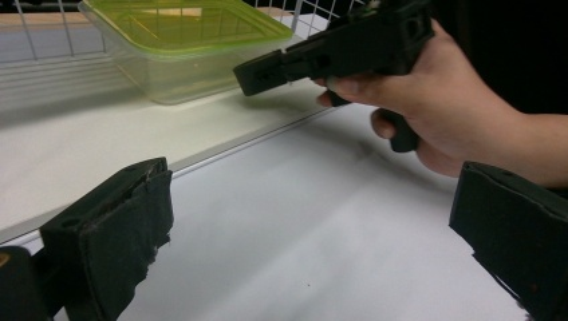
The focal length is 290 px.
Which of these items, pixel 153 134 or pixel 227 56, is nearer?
pixel 153 134

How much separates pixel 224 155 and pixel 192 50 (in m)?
0.078

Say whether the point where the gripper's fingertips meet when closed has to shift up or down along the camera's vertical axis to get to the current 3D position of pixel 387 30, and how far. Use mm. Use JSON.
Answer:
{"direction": "up", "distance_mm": 83}

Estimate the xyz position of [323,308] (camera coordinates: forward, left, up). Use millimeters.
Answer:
(157, -21, -80)

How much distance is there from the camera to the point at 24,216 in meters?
0.141

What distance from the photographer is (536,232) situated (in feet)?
0.217

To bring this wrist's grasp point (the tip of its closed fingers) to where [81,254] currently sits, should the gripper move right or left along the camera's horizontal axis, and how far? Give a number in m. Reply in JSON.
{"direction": "left", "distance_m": 0.048}

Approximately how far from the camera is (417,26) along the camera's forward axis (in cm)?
16.7

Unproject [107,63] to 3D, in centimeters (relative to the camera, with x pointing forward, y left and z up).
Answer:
(25.3, 15.4, 8.5)

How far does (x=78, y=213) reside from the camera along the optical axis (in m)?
0.058

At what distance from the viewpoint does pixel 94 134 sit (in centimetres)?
18.9

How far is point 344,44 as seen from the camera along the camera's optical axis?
0.579 feet

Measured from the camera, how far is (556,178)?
0.604ft

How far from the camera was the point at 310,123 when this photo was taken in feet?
0.938

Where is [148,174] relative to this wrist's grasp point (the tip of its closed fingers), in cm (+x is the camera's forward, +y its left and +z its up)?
(-3.6, 4.6, 0.4)

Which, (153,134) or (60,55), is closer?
(153,134)

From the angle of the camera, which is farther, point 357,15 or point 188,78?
point 188,78

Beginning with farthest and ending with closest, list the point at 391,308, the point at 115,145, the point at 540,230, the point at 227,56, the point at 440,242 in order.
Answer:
1. the point at 227,56
2. the point at 440,242
3. the point at 115,145
4. the point at 391,308
5. the point at 540,230

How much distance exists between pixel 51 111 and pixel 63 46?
98 mm

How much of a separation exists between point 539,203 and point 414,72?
14.6 centimetres

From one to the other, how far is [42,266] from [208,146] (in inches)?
6.15

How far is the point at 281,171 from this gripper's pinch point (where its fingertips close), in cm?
11.4

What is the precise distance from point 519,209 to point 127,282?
9.5cm

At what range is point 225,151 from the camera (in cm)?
22.3

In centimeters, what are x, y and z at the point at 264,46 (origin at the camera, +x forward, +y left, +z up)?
(25.5, 1.7, 10.1)

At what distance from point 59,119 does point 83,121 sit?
0.045 feet

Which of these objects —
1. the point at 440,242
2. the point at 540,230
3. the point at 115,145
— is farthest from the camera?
the point at 440,242
